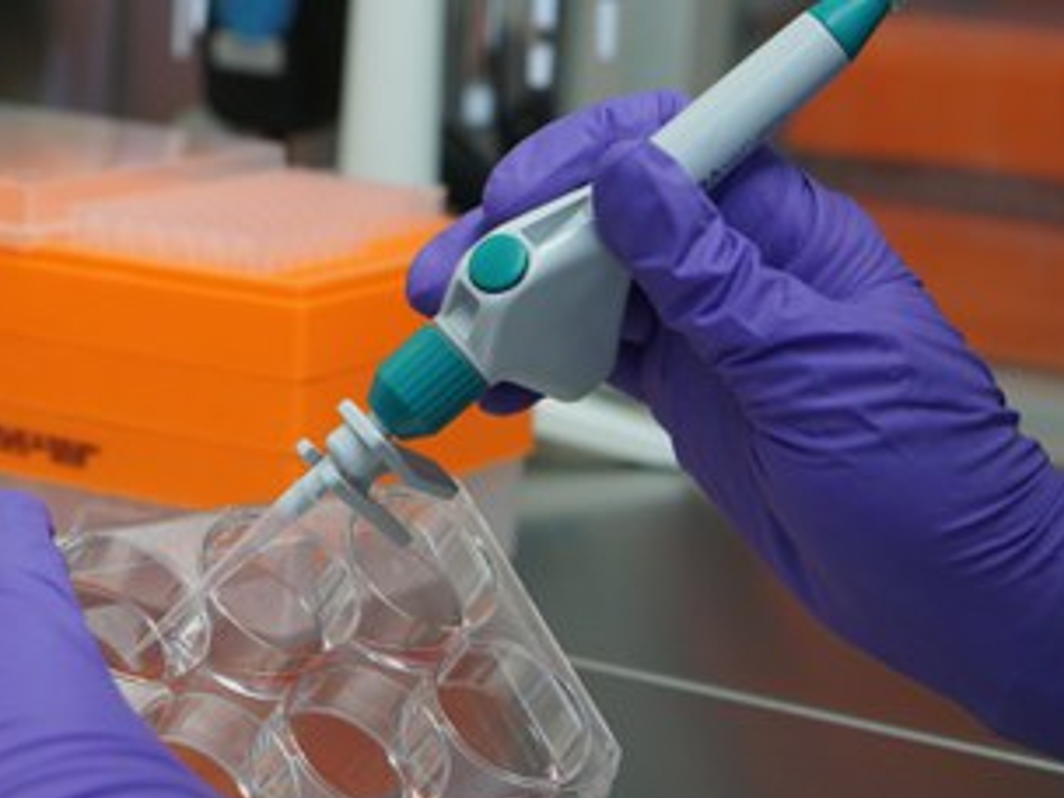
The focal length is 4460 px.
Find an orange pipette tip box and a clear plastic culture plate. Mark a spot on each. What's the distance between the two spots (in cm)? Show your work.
Orange pipette tip box: pixel (82, 439), depth ~ 82.2 cm
Clear plastic culture plate: pixel (355, 684), depth ~ 70.3 cm
Gap across the image ~ 6.2 cm
Depth gap = 82.2 - 70.3 = 11.9 cm
Straight-line distance = sqrt(gap across the image**2 + depth gap**2) = sqrt(6.2**2 + 11.9**2) = 13.4 cm
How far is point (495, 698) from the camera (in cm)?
71.1
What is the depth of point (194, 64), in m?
1.005
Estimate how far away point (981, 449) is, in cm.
67.8
